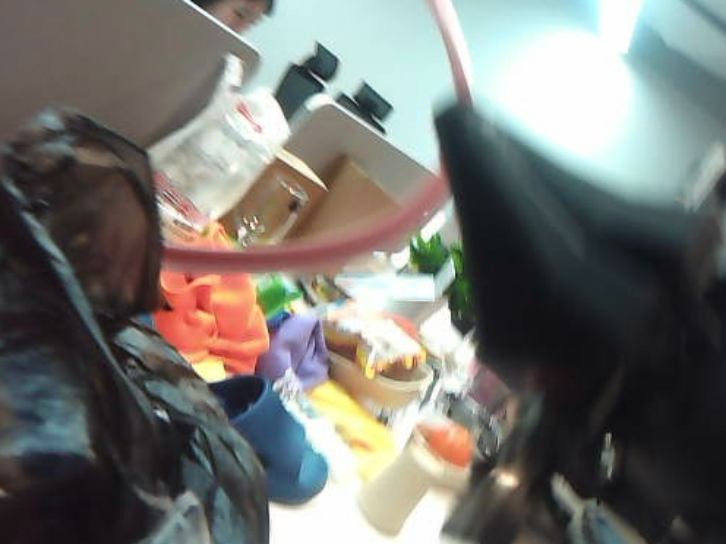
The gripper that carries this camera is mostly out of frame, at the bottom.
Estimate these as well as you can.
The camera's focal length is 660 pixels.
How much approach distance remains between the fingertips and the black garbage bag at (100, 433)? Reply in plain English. 4.6cm more.
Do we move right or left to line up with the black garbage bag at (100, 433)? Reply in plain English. I'd say left.
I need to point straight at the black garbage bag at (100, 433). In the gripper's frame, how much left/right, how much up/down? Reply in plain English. Go 7.0cm to the left and 2.6cm down.
